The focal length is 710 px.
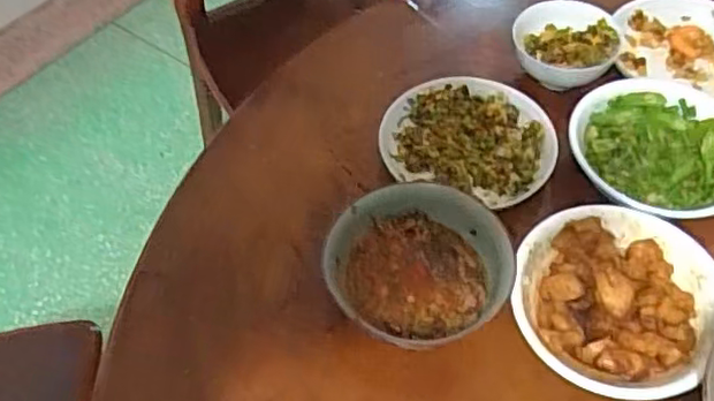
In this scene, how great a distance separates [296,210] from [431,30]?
32.6 centimetres

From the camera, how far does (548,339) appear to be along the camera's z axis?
0.58m

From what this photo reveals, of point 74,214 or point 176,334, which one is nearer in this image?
point 176,334

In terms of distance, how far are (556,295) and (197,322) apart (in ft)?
1.07

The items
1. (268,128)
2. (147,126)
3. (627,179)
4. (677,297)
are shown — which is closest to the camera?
(677,297)

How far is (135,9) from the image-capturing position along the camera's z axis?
79.71 inches

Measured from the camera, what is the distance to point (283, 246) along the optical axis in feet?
2.27

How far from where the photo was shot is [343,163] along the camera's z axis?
29.40 inches

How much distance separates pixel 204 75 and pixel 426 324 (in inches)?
35.13

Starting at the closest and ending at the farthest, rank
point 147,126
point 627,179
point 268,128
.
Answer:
point 627,179 < point 268,128 < point 147,126

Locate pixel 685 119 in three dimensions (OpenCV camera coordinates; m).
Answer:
(0.342, -0.084, 0.741)

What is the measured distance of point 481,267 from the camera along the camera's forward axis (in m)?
0.65

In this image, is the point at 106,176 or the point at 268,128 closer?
the point at 268,128

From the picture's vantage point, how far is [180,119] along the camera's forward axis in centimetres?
185.6

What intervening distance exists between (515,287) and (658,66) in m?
0.39

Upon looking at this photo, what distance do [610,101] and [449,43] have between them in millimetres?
208

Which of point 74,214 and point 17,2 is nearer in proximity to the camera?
point 74,214

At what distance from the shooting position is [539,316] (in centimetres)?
61.4

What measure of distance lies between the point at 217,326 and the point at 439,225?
226 millimetres

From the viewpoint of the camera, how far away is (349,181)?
0.74m

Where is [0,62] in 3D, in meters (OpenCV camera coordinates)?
(-0.961, -0.371, 1.923)

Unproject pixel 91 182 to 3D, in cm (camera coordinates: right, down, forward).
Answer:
(-64.1, -4.3, 172.4)

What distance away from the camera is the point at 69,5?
6.613ft
